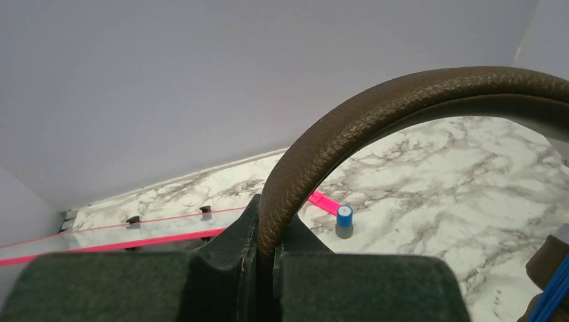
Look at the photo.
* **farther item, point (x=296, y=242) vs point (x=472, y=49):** point (x=472, y=49)
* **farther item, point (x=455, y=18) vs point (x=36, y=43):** point (x=455, y=18)
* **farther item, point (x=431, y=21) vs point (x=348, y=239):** point (x=431, y=21)
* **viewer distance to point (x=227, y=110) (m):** 0.626
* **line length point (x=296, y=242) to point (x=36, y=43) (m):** 0.592
